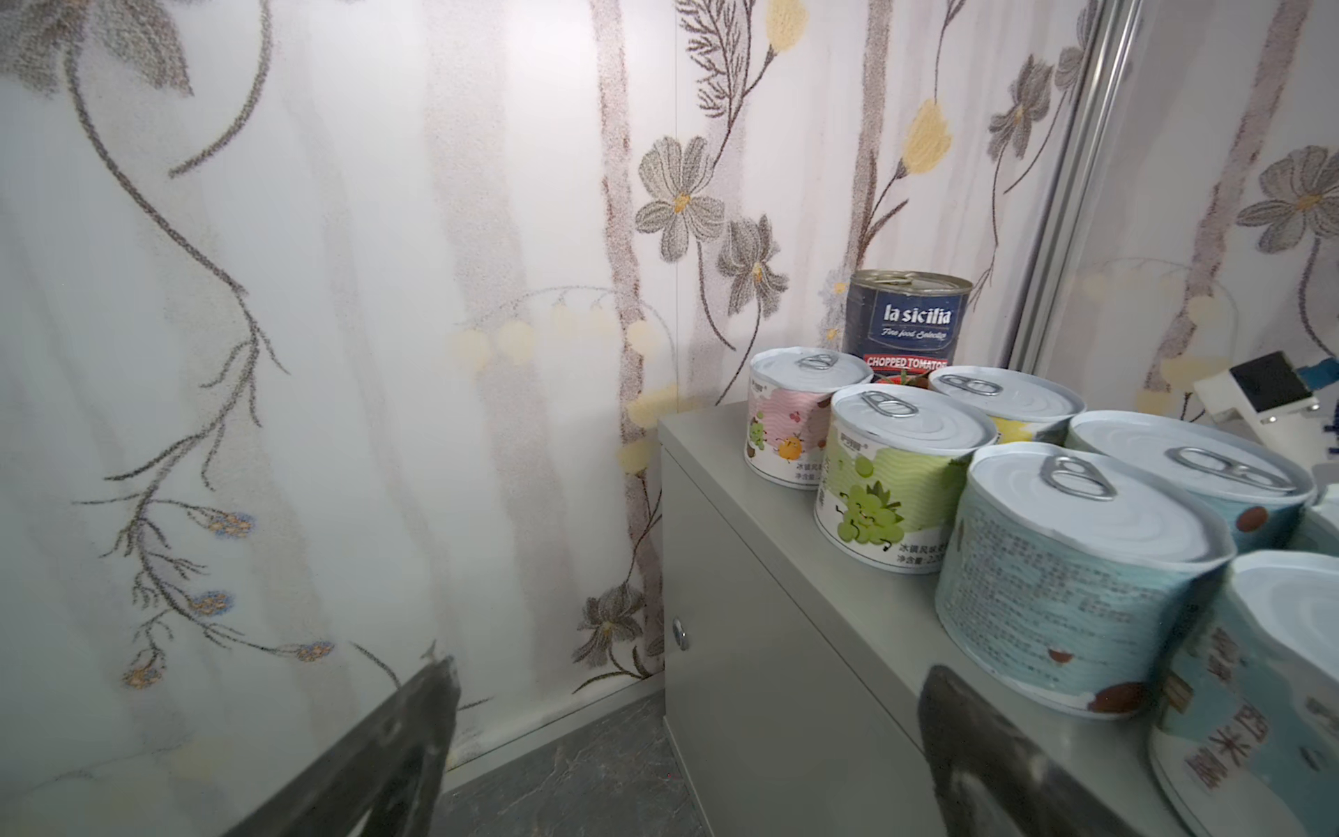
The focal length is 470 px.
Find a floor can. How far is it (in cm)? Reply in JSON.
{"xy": [904, 437], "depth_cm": 21.0}
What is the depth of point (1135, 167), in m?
0.611
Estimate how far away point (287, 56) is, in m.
0.282
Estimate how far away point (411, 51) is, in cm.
30.9
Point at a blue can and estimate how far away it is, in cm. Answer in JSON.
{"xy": [1229, 692], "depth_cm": 12.6}
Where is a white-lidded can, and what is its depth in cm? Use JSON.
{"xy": [1081, 550], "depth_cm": 14.4}
